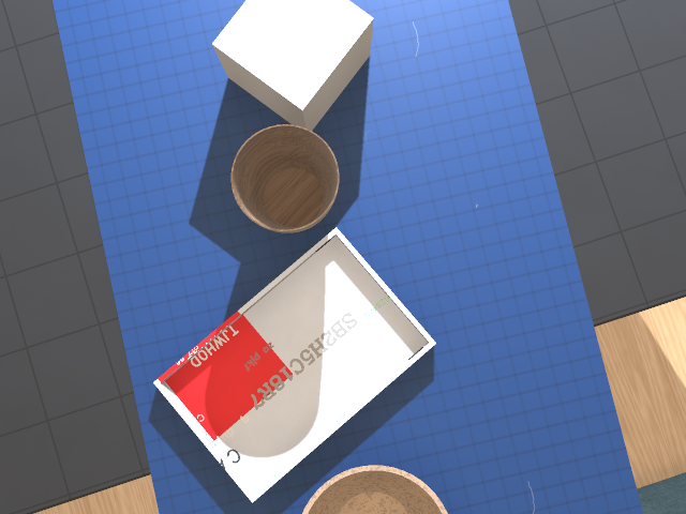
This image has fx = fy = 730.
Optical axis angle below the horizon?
about 85 degrees
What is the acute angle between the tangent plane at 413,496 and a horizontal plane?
about 55 degrees
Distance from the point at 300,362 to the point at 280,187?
about 5.1 in
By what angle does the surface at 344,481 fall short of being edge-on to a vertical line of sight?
about 31 degrees
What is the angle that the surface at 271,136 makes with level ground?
about 85 degrees
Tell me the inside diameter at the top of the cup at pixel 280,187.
about 2.7 in
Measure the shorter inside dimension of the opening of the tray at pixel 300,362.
about 4.1 in
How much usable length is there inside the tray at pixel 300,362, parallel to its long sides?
about 6.5 in
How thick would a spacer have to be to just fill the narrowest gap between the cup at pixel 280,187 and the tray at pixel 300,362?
about 0.5 in
